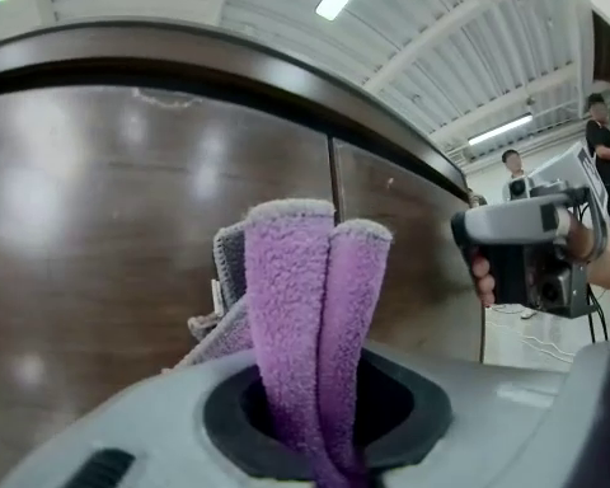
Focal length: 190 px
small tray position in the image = Can't see any small tray.
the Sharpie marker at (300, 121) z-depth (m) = Not in frame.
